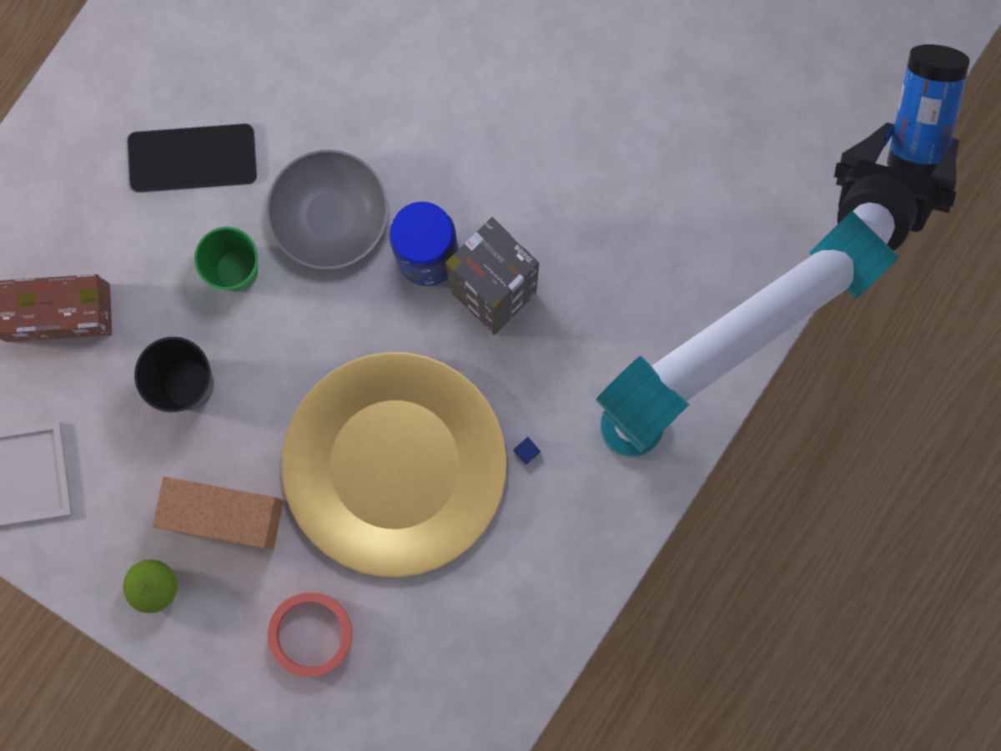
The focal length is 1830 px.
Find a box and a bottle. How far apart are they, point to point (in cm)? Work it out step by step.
Box: pixel (55, 308), depth ≈ 210.9 cm
Bottle: pixel (928, 108), depth ≈ 186.2 cm
Difference across the image ≈ 96.9 cm
Depth difference = 210.9 − 186.2 = 24.7 cm
Distance = √(difference across the image² + depth difference²) = √(96.9² + 24.7²) = 100.0 cm
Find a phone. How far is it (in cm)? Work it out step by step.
Position in the image: (192, 158)
Edges: (128, 162), (254, 153)
Apparent span = √((254 − 128)² + (162 − 153)²) = 126 px
Real span ≈ 15.1 cm
Depth = focal length × real span ÷ apparent span = 1830 × 15.1 ÷ 126 = 219.3 cm
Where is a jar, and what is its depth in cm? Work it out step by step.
Position in the image: (423, 243)
Edges: (393, 251), (455, 236)
Apparent span = √((455 − 393)² + (251 − 236)²) = 64 px
Real span ≈ 7.1 cm
Depth = focal length × real span ÷ apparent span = 1830 × 7.1 ÷ 64 = 203.0 cm
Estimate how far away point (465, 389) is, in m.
2.151
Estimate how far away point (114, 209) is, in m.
2.193
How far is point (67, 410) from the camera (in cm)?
216.6
